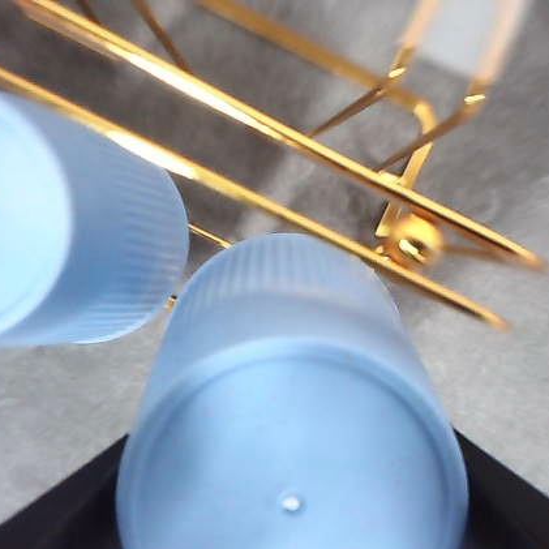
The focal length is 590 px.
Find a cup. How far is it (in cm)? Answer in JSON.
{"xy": [292, 485], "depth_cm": 9.2}
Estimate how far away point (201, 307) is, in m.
0.113
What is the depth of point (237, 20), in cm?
24.8
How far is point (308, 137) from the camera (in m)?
0.256
